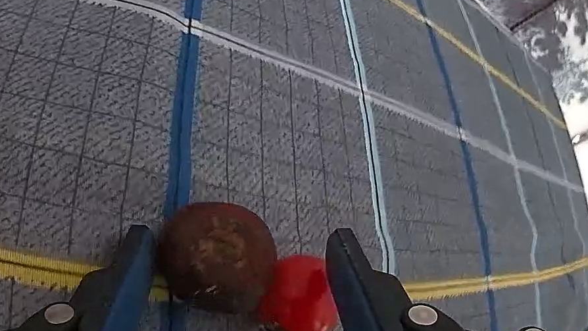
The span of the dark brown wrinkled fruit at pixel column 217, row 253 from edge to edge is 34 mm.
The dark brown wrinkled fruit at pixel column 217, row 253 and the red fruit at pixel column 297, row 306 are 30 mm apart.
